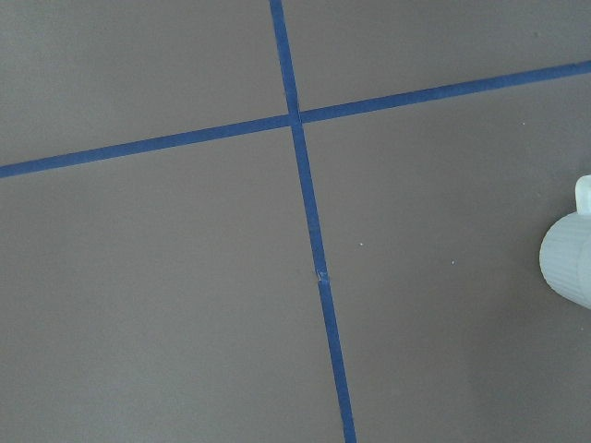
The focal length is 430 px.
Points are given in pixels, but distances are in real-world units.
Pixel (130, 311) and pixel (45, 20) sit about 25.5 centimeters from each other.
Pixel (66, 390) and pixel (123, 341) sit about 6.9 centimeters from each other.
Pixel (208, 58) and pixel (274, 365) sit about 26.7 centimeters from each other.
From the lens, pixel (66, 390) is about 37.8 centimeters away.
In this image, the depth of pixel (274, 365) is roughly 37.4 centimeters.
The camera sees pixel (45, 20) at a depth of 35.7 centimeters.
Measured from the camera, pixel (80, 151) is 36.4 centimeters away.
